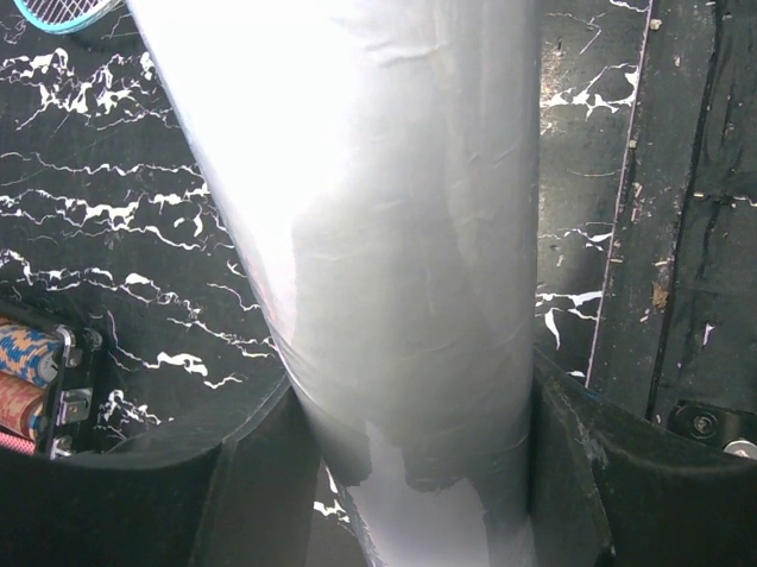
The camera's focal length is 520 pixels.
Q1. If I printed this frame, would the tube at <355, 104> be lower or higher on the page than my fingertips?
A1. The tube at <355, 104> is higher in the frame.

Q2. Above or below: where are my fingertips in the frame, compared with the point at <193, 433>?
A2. In the frame, the fingertips are above the point at <193, 433>.

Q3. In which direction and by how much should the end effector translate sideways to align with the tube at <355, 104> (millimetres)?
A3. I'd say 7mm to the left.

